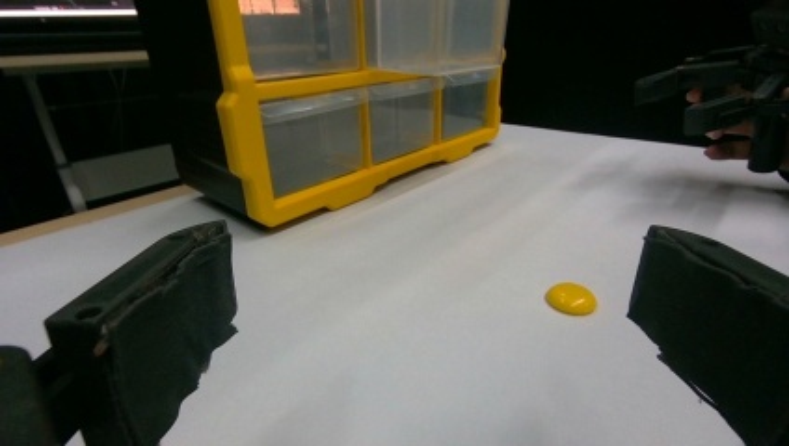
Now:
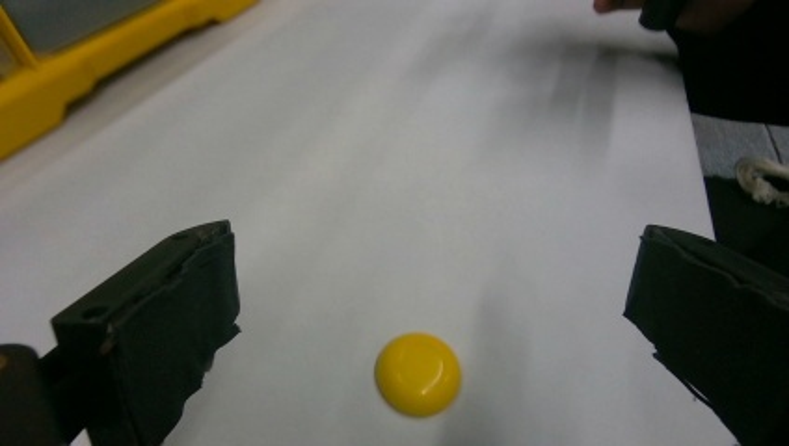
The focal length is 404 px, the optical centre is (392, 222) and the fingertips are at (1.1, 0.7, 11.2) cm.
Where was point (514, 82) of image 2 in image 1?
[641, 196]
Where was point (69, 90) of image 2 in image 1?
[378, 181]
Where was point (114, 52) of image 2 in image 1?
[399, 167]
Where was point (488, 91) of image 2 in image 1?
[621, 200]
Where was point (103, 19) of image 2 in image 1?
[399, 152]
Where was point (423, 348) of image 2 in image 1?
[573, 289]
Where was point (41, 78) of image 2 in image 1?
[371, 172]
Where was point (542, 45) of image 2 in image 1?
[668, 180]
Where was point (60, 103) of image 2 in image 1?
[372, 186]
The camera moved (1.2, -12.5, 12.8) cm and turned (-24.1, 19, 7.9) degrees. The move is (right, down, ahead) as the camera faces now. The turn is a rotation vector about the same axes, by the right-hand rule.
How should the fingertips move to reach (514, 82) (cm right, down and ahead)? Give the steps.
In image 1: (641, 196)
Lens distortion: small
Without the rotation = (641, 196) rotated by (24.1, -19, -7.9) degrees = (484, -1)
Parallax in y = -1 - 82 = -83 px
Pixels from centre = -1 - 222 = -223 px
Depth = (focal length * move down - pixels from centre * move ahead) / parallax = (404 * (-12.5) - (-223) * 12.8) / (-83) = (-5050 - (-2854.4)) / (-83) = -2195.6 / (-83) = 26.5 cm
Right of the camera = (x - centre x) * depth / focal length = (514 - 392) * 26.5 / 404 = 8.0 cm
Down from the camera = (y - centre y) * depth / focal length = (82 - 222) * 26.5 / 404 = -9.2 cm
From the fingertips = (right, down, depth) - fingertips = (8.0, -9.2, 26.5) - (1.1, 0.7, 11.2) = (6.9, -9.9, 15.3) cm
Is that point where the fingertips would close? no
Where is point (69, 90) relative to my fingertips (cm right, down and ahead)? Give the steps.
In image 1: (378, 181)
Lens distortion: small
Without the rotation = (378, 181) rotated by (24.1, -19, -7.9) degrees = (201, -9)
Parallax in x = 201 - 69 = 132 px
Pixels from centre = 201 - 392 = -191 px
Depth = (focal length * move right - pixels from centre * move ahead) / parallax = (404 * 1.2 - (-191) * 12.8) / 132 = (484.8 - (-2444.8)) / 132 = 2929.6 / 132 = 22.2 cm
Right of the camera ≈ -18.0 cm
Down from the camera ≈ -7.3 cm
From the fingertips = (right, down, depth) - fingertips = (-18.0, -7.3, 22.2) - (1.1, 0.7, 11.2) = (-19.1, -8.0, 11.0) cm
Is that point where the fingertips would close? no
